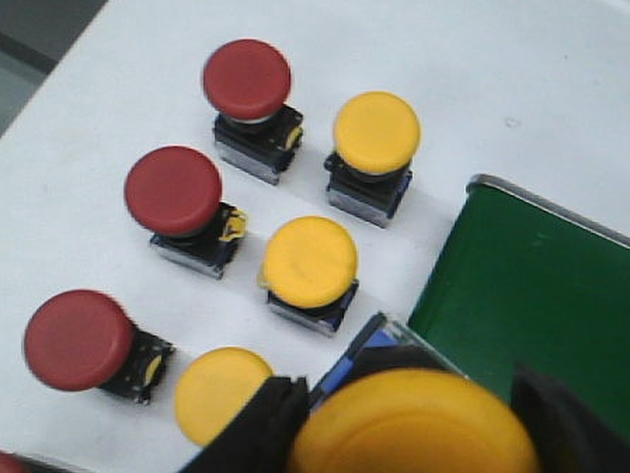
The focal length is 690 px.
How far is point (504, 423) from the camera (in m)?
0.101
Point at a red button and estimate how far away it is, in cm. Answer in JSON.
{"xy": [79, 334], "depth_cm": 26.0}
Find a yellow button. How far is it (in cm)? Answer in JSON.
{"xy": [223, 379], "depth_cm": 26.1}
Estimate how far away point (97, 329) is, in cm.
26.1
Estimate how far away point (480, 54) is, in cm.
39.9
